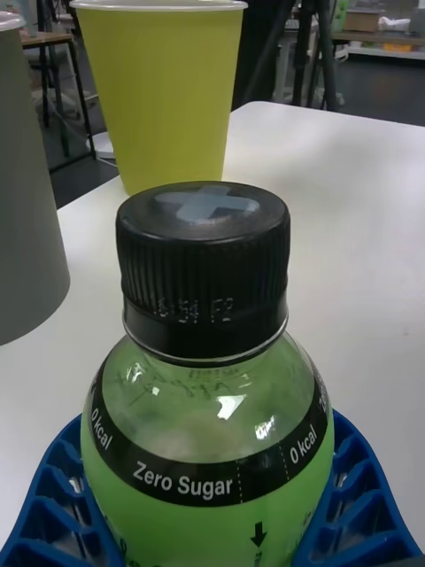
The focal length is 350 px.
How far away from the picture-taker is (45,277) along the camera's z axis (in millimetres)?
321

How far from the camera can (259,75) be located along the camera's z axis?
1466 millimetres

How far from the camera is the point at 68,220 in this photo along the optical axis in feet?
1.57

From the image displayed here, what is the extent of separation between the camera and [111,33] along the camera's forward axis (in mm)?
360

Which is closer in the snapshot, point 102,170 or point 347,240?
point 347,240

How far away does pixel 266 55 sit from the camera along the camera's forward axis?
1.43 metres

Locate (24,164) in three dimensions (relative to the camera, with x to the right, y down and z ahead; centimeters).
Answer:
(-13.9, -9.0, 25.7)

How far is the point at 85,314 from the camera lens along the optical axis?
346mm

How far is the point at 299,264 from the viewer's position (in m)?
0.41

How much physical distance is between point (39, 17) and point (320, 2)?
7.331 feet

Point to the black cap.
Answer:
[204, 257]

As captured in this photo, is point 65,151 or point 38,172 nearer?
point 38,172

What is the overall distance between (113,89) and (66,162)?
2328 mm

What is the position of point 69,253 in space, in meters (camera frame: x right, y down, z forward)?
(-0.172, -0.038, 0.421)

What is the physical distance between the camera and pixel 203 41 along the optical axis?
0.37 metres

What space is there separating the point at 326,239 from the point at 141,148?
270 millimetres

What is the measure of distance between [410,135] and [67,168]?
226.8 cm

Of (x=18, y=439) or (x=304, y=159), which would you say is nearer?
(x=18, y=439)
